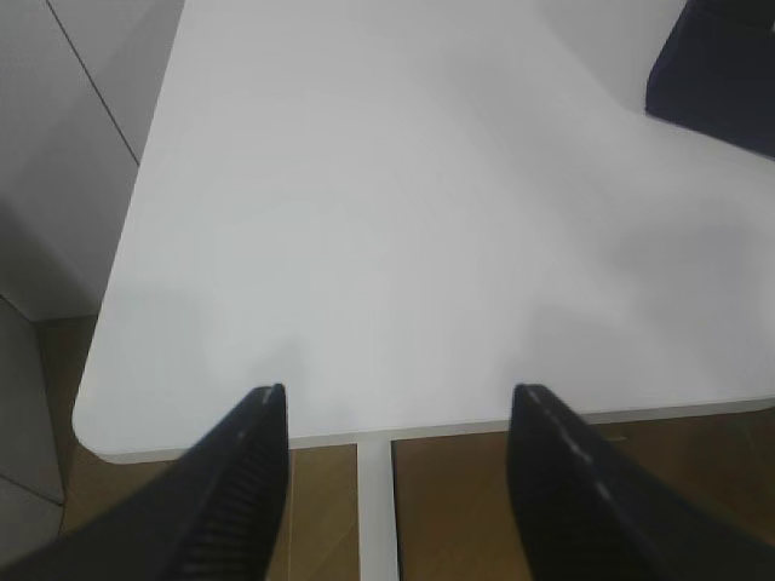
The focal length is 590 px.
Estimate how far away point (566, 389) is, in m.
0.336
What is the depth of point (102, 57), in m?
0.775
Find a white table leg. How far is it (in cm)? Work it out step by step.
Position in the image: (377, 515)
Edge pixels: (358, 511), (394, 509)
Size in the image = √((394 - 358)² + (511 - 509)²) = 36 px
True size ≈ 5.9 cm
Depth = focal length · true size / size in the image = 590 · 5.9 / 36 = 96.7 cm
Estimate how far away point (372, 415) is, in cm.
33.7
